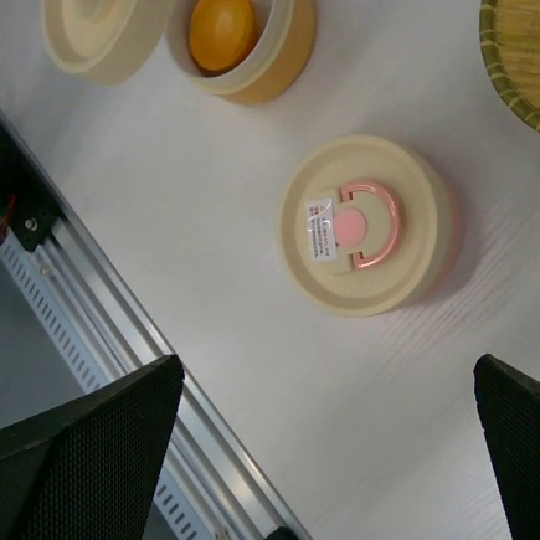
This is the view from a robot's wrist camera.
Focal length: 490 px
Compute the distance between the fingertips and the small sticker. Round it. Say it as you would aloud.
eighteen centimetres
left/right distance from the fingertips to the pink handle
Round it. Say it as you would aloud.
right: two centimetres
Looking down the gripper's axis, how far ahead of the tips is the pink handle? Round it. Say it as you would aloud.
seventeen centimetres
